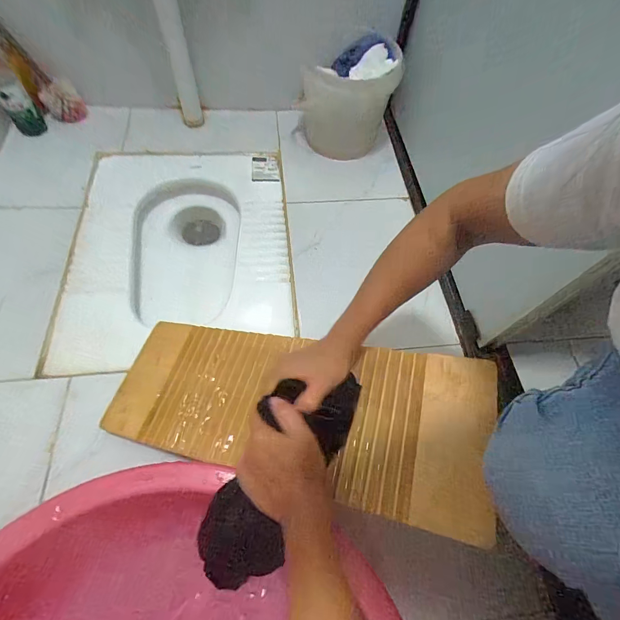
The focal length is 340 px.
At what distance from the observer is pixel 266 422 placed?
1.123 feet

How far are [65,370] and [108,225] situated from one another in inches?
13.96

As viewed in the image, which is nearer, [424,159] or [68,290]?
[68,290]

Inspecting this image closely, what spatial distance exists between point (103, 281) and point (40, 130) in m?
0.538

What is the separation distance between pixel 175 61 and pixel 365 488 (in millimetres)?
1009

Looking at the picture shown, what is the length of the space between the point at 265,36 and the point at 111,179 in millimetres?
488

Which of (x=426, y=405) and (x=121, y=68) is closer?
(x=426, y=405)

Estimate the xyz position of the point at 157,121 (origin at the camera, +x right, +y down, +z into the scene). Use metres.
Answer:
(-0.510, -0.632, 1.136)

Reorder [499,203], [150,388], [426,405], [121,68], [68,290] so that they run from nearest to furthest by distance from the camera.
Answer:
[499,203] < [426,405] < [150,388] < [68,290] < [121,68]

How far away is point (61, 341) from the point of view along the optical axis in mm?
608

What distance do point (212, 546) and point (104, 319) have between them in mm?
483

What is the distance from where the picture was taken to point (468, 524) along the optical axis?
1.115 feet

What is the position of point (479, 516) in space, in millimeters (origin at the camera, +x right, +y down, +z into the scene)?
(170, 209, 341)

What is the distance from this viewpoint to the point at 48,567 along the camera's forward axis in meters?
0.376

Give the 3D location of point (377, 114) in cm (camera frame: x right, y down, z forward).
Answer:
(18.2, -52.7, 91.7)

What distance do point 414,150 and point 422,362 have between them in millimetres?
915

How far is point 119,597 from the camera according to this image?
402 millimetres

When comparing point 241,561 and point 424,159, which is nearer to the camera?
point 241,561

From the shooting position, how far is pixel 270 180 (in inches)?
34.19

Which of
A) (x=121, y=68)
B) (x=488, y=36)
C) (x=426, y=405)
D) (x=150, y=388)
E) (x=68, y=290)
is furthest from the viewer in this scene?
(x=121, y=68)

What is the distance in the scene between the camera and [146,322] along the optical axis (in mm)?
708

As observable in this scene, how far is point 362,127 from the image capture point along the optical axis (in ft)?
3.136

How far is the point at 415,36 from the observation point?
69.5cm
